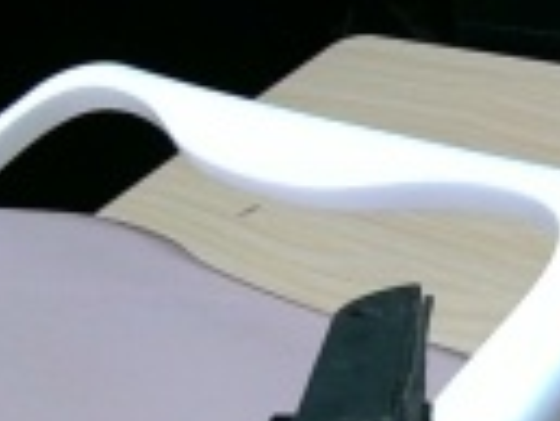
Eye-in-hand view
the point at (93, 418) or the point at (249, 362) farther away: the point at (249, 362)
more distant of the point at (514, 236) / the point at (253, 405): the point at (514, 236)
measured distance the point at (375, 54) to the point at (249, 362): 58.4 cm
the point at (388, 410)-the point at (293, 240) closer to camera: the point at (388, 410)
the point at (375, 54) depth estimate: 74.6 cm
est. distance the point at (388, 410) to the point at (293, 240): 49.0 cm
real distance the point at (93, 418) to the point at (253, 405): 2.8 cm
